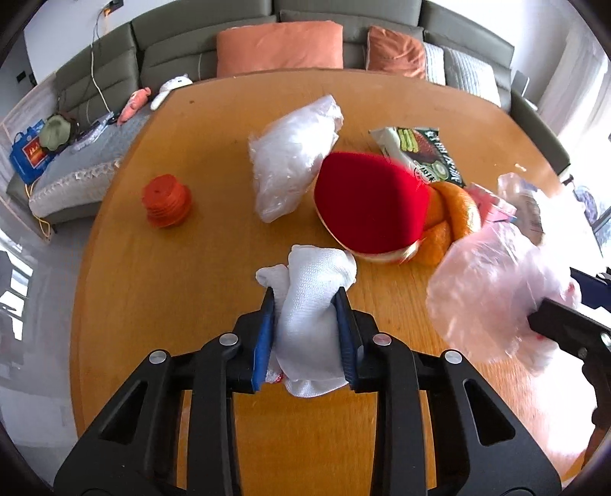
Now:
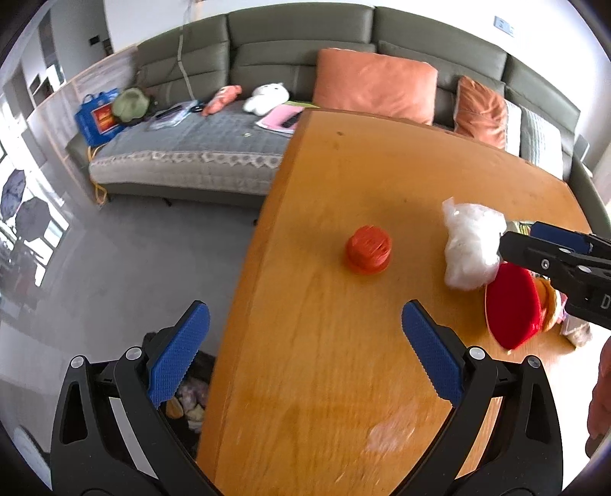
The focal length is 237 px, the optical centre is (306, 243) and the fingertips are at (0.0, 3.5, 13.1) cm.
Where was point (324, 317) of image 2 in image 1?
[132, 280]
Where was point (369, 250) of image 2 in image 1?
[155, 200]
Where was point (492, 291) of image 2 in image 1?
[319, 196]
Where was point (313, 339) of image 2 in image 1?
[122, 303]
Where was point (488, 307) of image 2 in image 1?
[323, 217]
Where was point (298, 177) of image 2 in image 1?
[138, 155]
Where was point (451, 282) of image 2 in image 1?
[257, 209]
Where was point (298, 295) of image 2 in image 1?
[114, 266]
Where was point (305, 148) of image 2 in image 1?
[154, 127]
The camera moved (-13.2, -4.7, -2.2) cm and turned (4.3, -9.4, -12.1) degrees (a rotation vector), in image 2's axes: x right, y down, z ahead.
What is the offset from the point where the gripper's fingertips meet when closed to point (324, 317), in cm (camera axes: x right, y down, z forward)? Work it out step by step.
Same point in image 1: (132, 280)
Lens distortion: too large to triangulate
Depth by eye ≈ 19.0 cm
Right of the camera ≈ 1.5 cm
Down from the camera ≈ 6.2 cm
Offset = (right, down, depth) − fingertips = (1.5, 6.2, 19.0) − (0.0, 3.5, 13.1) = (1.5, 2.7, 5.9) cm
Between the fingers? no
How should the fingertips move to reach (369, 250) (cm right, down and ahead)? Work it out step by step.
Same point in image 1: (155, 200)
Lens distortion: too large to triangulate
Depth by eye ≈ 19.0 cm
Right of the camera = (x − centre x) × depth / focal length = (369 − 306) × 19.0 / 237 = 5.1 cm
Down from the camera = (y − centre y) × depth / focal length = (250 − 243) × 19.0 / 237 = 0.6 cm
Offset = (right, down, depth) − fingertips = (5.1, 0.6, 19.0) − (0.0, 3.5, 13.1) = (5.1, -2.9, 5.9) cm
Between the fingers? no
